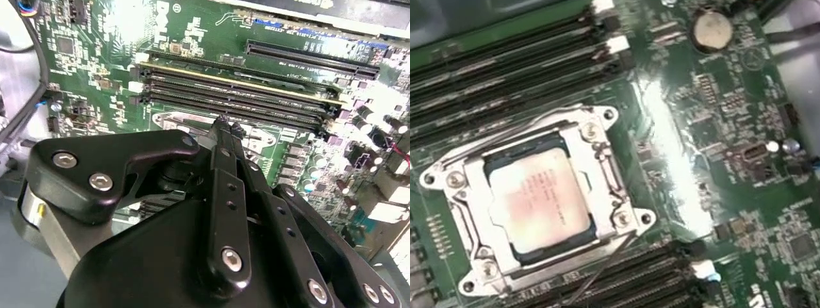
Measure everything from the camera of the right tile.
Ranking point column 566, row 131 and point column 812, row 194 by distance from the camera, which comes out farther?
point column 812, row 194
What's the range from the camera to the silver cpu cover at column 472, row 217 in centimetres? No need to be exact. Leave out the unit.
20
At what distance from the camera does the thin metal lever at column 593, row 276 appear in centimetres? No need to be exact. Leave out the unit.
21
